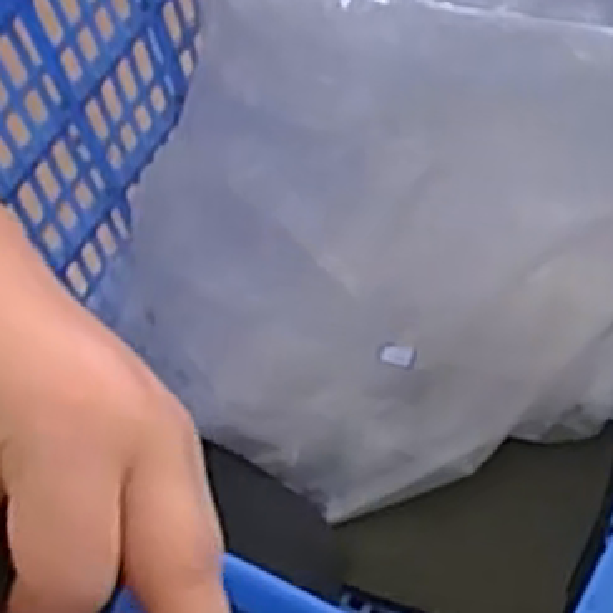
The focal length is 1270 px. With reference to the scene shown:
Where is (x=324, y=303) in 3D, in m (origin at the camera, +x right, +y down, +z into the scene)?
(0.011, -0.002, 0.722)

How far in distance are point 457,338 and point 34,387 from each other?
50.2 cm

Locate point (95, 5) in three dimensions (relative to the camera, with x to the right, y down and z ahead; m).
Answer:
(-0.113, -0.162, 0.712)

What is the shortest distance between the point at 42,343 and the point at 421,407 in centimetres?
51.5

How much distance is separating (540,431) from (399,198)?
187 millimetres

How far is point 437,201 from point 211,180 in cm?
12.7

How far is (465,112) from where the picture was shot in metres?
0.665

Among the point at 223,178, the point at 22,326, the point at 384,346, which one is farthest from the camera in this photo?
the point at 384,346

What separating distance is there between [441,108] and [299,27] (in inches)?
3.39

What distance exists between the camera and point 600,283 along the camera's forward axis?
745 mm

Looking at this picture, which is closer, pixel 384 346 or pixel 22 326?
pixel 22 326

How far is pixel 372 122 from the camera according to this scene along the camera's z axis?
27.05 inches

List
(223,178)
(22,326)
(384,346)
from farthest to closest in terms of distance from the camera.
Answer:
(384,346)
(223,178)
(22,326)

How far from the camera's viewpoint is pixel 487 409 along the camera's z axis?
787 millimetres

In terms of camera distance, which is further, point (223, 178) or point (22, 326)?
point (223, 178)

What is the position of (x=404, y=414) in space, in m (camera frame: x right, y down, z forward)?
(0.063, 0.069, 0.812)

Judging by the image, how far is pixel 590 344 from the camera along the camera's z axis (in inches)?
30.29

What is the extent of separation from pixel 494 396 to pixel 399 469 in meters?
0.074

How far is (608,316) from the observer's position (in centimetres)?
76.1

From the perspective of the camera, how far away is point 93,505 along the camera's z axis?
0.972ft

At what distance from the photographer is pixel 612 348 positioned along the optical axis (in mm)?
774

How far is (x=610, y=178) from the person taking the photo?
2.247 ft
